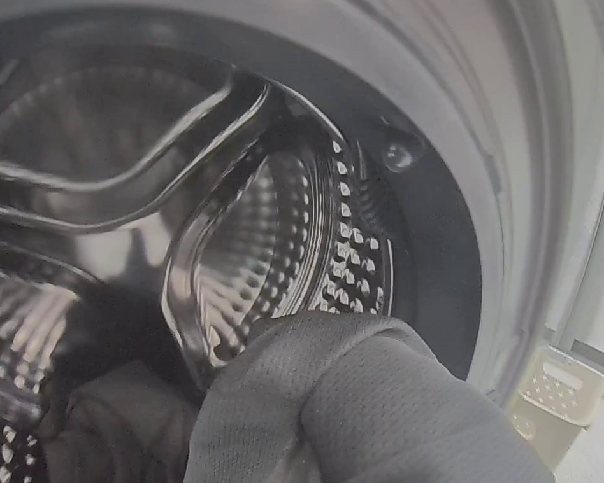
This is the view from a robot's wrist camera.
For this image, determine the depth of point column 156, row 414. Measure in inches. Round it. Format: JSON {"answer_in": 8}
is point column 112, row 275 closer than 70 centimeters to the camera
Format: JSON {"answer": true}
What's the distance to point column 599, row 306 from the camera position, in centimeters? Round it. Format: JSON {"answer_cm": 154}
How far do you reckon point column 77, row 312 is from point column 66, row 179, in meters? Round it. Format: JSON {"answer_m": 0.14}
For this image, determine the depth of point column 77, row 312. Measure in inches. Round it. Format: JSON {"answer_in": 12}
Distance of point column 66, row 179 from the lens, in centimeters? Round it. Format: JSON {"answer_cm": 27}
